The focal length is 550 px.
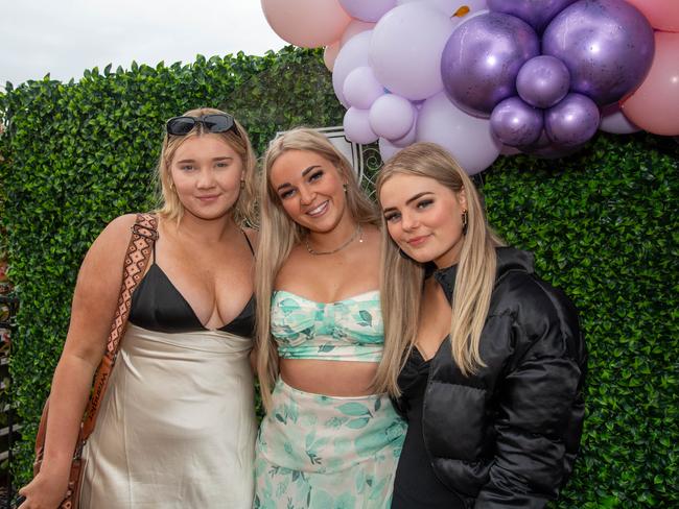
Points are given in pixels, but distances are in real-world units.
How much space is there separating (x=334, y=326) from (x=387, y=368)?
283mm

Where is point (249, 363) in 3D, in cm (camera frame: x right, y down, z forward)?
(-39, 47, 241)

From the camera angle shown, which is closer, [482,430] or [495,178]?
[482,430]

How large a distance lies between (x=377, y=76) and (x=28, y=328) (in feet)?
11.6

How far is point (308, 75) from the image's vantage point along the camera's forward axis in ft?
11.5

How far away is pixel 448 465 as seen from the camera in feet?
5.48

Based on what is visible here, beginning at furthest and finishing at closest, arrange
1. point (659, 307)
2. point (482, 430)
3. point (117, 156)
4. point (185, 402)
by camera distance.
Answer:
point (117, 156)
point (659, 307)
point (185, 402)
point (482, 430)

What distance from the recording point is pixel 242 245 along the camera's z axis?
250 centimetres

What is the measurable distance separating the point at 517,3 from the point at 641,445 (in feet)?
7.42

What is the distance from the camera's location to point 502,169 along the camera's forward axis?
9.66 feet

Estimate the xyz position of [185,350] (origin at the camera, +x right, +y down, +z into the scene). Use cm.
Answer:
(-60, 37, 214)

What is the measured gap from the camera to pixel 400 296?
205 centimetres

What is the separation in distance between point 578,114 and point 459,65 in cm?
41

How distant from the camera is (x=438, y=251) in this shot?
183 cm

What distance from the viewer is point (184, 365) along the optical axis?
2137mm

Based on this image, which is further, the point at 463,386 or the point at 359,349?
the point at 359,349

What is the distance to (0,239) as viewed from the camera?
4.47 meters

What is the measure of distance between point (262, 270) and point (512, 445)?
1210 mm

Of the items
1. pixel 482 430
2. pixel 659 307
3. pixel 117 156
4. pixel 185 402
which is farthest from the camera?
pixel 117 156

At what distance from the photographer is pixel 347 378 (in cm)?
215

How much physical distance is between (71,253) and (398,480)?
10.7 ft

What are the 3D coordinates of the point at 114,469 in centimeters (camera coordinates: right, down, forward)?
(-87, 84, 215)

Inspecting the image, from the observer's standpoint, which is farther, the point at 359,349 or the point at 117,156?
the point at 117,156
